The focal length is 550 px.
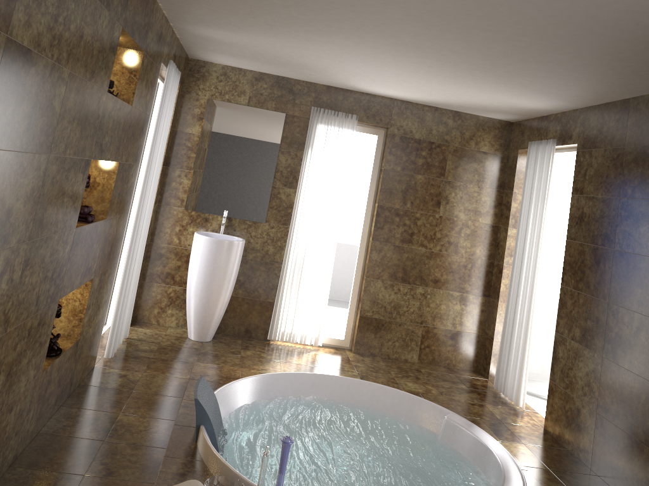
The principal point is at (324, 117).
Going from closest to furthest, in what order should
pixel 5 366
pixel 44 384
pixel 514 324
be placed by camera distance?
pixel 5 366 < pixel 44 384 < pixel 514 324

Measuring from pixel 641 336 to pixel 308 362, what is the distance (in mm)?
2597

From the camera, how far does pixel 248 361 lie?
448 centimetres

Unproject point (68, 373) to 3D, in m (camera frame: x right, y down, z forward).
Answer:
(-1.48, 1.49, 3.18)

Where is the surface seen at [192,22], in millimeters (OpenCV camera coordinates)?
(-953, -688, 3971)

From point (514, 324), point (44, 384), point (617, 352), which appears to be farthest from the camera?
point (514, 324)

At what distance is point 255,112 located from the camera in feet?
17.5

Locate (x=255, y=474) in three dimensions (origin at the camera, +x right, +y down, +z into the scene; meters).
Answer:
(-0.33, 1.72, 2.64)

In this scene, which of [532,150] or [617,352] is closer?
[617,352]

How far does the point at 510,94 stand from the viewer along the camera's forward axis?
14.6ft

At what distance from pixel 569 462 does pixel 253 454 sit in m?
2.21

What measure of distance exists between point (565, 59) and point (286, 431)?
8.96 ft

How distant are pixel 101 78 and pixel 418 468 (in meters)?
2.68

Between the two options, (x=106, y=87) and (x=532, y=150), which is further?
(x=532, y=150)

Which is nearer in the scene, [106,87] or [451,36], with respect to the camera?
[106,87]

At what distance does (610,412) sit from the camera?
349cm

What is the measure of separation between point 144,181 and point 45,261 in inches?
66.4

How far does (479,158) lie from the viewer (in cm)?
557

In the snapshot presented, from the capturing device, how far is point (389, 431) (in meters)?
3.42

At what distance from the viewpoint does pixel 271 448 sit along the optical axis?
2.91m

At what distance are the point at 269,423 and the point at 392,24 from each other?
245 cm

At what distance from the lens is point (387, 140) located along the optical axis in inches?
216

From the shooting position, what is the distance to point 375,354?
5236 millimetres
